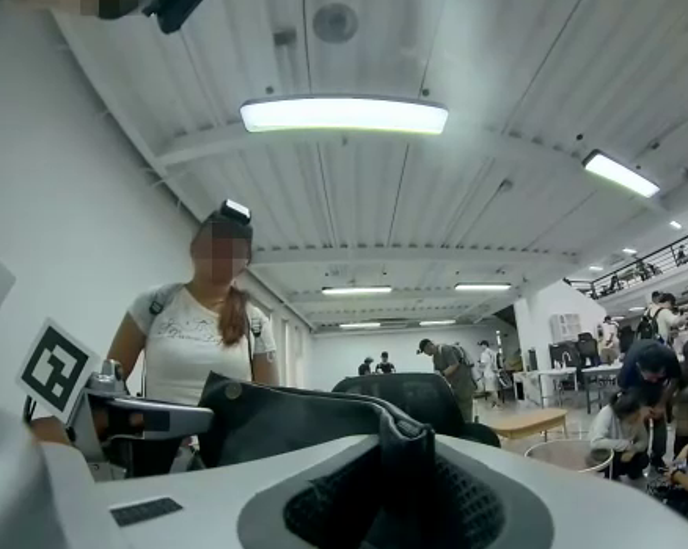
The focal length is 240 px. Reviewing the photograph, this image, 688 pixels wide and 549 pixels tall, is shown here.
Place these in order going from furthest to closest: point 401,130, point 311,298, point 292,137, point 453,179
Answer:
point 311,298 → point 453,179 → point 292,137 → point 401,130

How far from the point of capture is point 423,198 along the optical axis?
100.62 inches

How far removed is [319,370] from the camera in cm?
538.6

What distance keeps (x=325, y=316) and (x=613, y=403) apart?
17.354 ft

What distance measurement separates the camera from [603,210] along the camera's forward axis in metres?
2.096

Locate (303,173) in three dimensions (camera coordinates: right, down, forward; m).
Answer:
(-0.401, -0.969, 2.310)

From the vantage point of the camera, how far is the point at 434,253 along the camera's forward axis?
351.4cm

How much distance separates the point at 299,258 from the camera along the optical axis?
360.6 cm

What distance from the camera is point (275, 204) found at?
2733 millimetres

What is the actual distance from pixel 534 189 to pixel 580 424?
344.6 centimetres

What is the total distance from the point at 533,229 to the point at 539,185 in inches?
40.30

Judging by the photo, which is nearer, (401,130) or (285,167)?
(401,130)

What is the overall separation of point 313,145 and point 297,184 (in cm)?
51.4

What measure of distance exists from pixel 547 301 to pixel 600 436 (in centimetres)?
450.7

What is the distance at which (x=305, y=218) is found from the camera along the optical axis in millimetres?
2978

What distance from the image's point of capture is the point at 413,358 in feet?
16.959

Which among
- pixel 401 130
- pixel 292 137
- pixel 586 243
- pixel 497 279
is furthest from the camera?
pixel 497 279

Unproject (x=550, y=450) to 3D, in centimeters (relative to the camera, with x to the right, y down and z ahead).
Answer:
(145.7, 126.4, 100.4)

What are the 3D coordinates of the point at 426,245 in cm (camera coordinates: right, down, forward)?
(122.3, -46.6, 347.4)

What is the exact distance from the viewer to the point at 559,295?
414.6 centimetres

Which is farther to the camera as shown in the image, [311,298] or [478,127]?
[311,298]

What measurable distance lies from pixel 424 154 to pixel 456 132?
0.347m

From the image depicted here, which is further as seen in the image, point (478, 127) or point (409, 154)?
point (409, 154)
